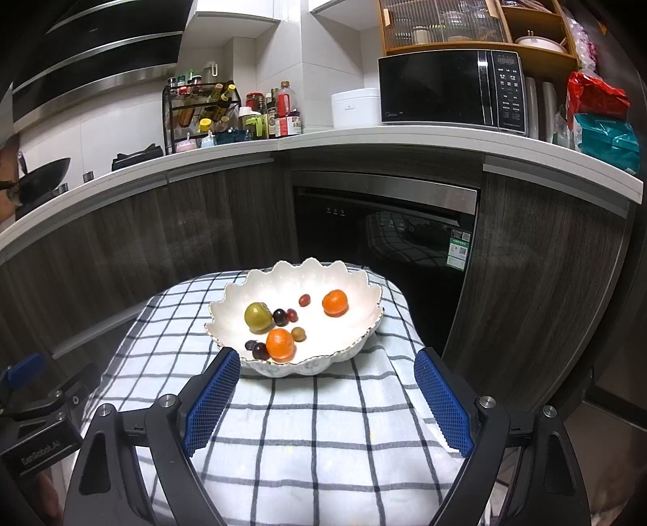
Q1. Which is the more faraway one, the counter located at (364, 140) or the green fruit located at (258, 316)?
A1. counter

Q2. From the camera, how far is the white scalloped bowl located at (297, 279) (inches)? Just the number.
A2. 20.0

Q3. depth of the microwave located at (451, 91)
(Unit: inches) Just the number.
A3. 17.7

Q4. For this photo, is the surface at (233, 418) or the surface at (208, 111) closer to the camera?
A4. surface at (233, 418)

Q5. Which is nearer to us in this shot, the surface at (141, 335) or the surface at (275, 222)?
A5. surface at (141, 335)

Q6. How much distance separates the camera from the surface at (295, 345) (inches)? Just the number.
A6. 15.0

Q7. Please report the distance between the lens and the surface at (476, 144). (Unit: inches) Just the number.
A7. 12.9

